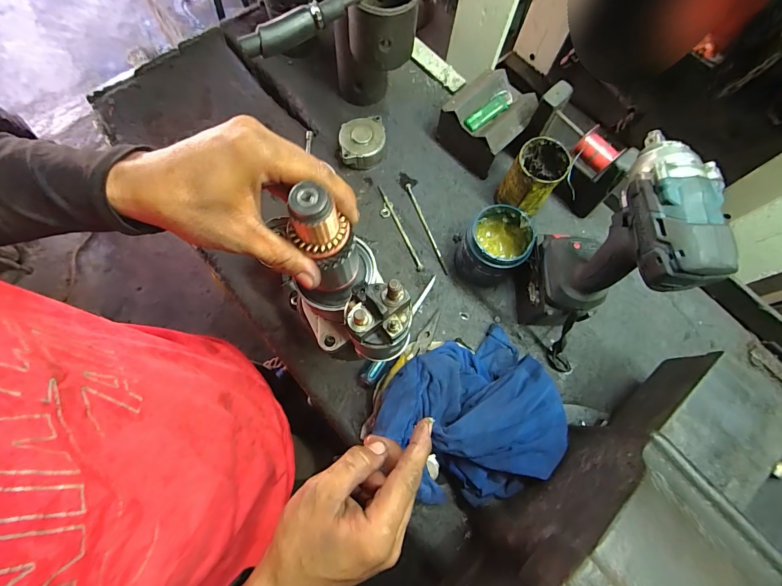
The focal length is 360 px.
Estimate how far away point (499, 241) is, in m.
0.486
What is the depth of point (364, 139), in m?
0.589
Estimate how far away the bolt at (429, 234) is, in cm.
59.0
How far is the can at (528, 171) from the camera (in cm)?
55.9
